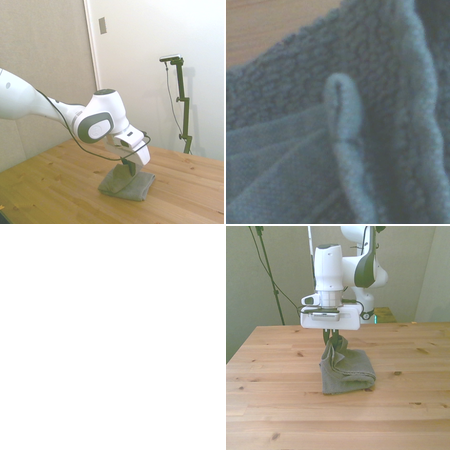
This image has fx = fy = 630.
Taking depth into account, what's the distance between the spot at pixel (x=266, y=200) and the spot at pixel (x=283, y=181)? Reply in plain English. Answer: Close to 0.8 centimetres.
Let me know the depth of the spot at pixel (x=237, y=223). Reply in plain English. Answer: 20.3 centimetres, roughly.
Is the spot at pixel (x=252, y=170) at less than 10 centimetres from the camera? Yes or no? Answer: No
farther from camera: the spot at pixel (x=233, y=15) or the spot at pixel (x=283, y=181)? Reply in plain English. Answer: The more distant is the spot at pixel (x=233, y=15).
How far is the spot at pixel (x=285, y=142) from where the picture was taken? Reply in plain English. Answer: I'd say 21.7 centimetres.
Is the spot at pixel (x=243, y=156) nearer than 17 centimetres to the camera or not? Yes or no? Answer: No
